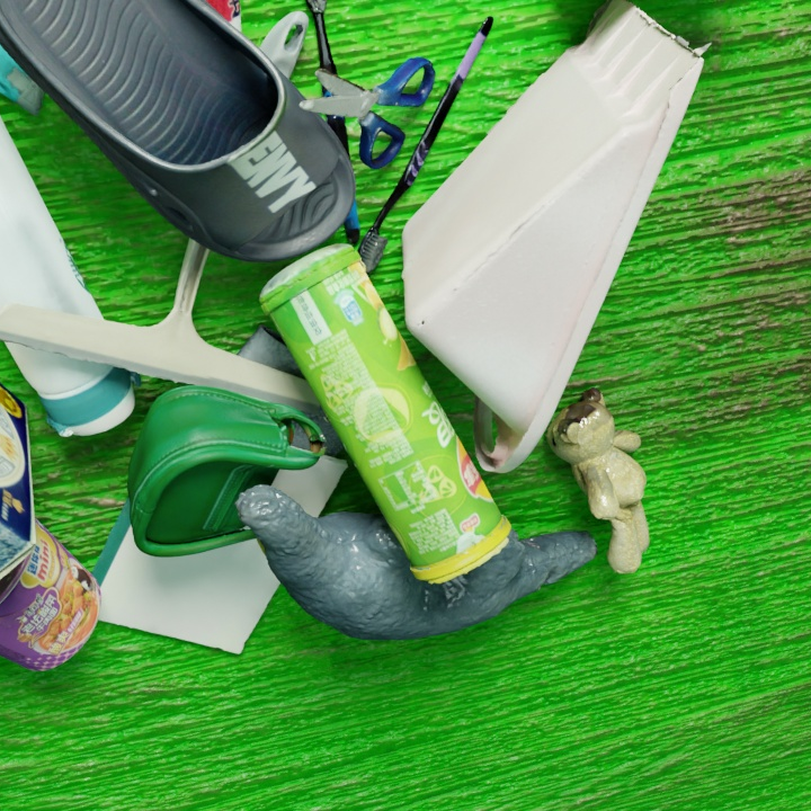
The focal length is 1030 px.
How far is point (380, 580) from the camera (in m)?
0.74
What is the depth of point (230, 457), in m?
0.68
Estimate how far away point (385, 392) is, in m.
0.63
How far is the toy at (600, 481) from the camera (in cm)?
83.3
